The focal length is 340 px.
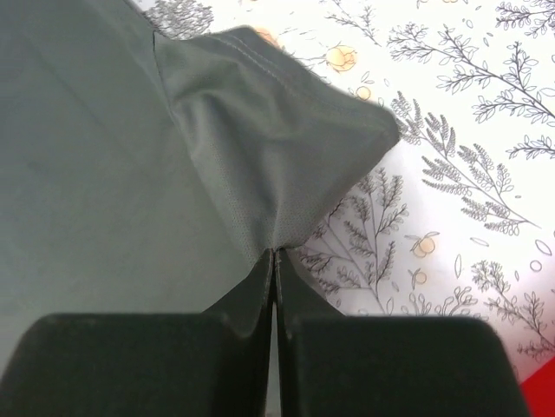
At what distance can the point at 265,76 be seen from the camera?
207 mm

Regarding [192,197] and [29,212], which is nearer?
[192,197]

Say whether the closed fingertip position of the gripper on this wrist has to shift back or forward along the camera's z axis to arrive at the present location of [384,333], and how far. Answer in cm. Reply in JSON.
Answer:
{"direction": "back", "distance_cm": 11.7}

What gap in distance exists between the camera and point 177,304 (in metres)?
0.241

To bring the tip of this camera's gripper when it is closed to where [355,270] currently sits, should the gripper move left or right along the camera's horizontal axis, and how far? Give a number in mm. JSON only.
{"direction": "right", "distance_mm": 51}

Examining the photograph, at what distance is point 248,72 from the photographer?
0.208m

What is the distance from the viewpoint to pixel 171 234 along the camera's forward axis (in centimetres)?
23.8

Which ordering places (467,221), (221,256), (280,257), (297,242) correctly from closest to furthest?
(280,257)
(297,242)
(467,221)
(221,256)

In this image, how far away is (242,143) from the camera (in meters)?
0.192

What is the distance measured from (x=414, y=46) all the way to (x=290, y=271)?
166mm

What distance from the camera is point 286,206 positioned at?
0.518 ft

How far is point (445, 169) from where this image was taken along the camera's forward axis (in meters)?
0.202

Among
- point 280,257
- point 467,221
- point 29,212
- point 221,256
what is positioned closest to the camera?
point 280,257

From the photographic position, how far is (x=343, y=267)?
0.711ft

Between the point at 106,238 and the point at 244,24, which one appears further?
the point at 106,238

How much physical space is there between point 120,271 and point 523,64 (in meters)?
0.289

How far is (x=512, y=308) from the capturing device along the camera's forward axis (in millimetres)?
198

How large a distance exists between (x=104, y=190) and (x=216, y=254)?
0.315 feet

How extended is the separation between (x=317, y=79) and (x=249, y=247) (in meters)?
0.118

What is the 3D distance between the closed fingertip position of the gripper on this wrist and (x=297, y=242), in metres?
0.013

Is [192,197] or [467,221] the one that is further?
[192,197]

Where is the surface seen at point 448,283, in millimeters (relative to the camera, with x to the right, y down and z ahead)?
(104, 43, 205)

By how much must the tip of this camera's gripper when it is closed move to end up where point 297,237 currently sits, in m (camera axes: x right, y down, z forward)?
(0.010, -0.008, 0.005)

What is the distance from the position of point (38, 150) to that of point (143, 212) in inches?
3.90

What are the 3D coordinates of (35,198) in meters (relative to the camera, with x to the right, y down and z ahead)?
(-0.186, -0.011, 0.259)

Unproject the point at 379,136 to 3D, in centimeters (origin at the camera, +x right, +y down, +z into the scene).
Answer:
(5.9, -4.3, 19.6)

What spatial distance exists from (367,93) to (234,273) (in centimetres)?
14.3
